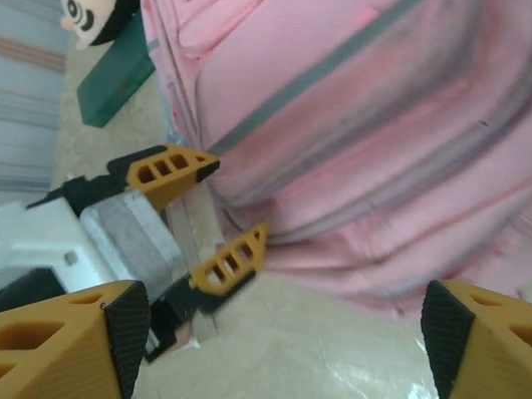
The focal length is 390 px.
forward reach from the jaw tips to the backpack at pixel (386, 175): 12.3 centimeters
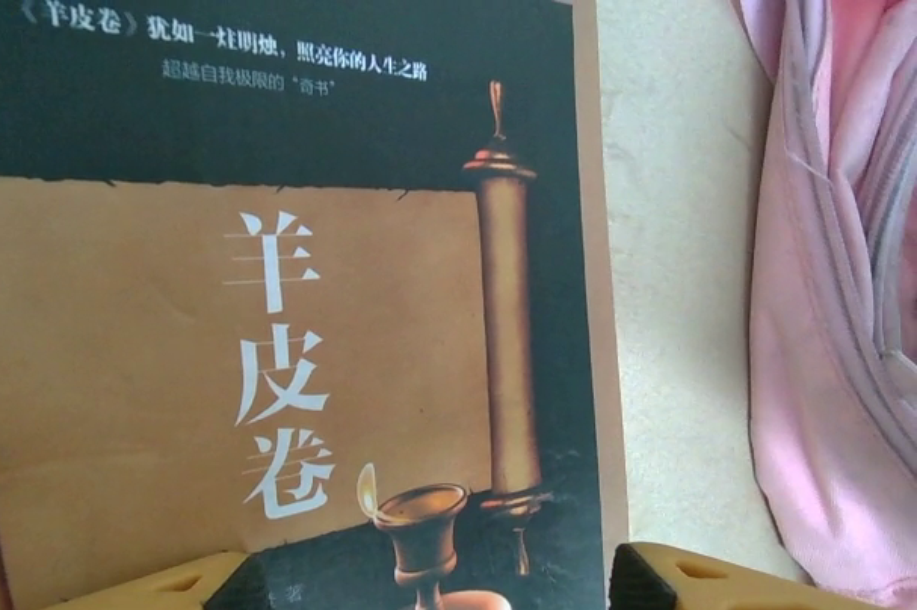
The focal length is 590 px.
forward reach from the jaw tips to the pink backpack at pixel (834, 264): 9.8 centimeters
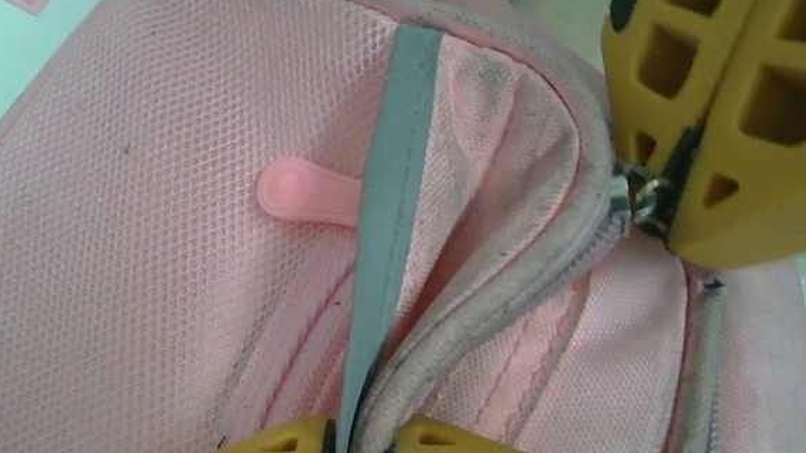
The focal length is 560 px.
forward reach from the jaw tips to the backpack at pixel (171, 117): 4.6 centimeters
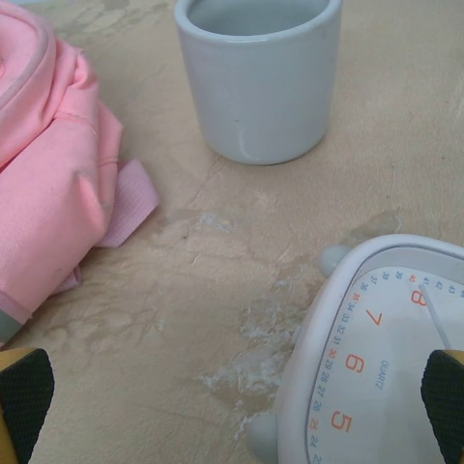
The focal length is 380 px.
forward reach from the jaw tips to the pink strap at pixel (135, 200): 11.5 centimeters
